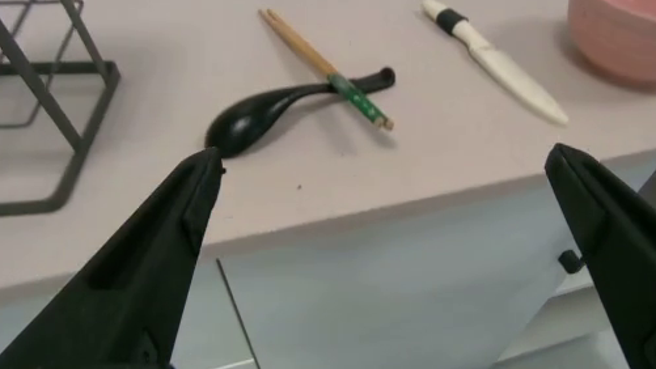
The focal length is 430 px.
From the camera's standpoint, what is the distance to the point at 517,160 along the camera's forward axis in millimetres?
291

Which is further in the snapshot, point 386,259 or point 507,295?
point 507,295

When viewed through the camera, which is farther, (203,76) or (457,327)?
(457,327)

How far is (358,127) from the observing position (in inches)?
12.54

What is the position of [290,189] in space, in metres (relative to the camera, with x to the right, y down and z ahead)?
(-0.025, 0.003, 0.278)

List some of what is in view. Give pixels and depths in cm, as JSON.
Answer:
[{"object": "spoon", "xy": [280, 110], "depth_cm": 30.3}]

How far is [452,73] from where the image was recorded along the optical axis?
1.212 ft

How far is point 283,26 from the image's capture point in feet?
1.35

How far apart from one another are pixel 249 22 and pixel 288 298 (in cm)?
27.7

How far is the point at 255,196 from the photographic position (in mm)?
274

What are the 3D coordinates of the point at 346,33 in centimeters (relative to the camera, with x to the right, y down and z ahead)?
(1.8, -15.0, 42.2)

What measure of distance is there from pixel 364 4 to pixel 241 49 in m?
0.16

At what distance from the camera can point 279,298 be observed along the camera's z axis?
1.132 feet

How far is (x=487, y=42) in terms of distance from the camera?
1.269 ft

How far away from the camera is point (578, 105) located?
336mm

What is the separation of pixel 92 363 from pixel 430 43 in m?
0.40

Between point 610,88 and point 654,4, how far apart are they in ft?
0.40

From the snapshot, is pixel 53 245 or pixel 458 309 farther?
pixel 458 309
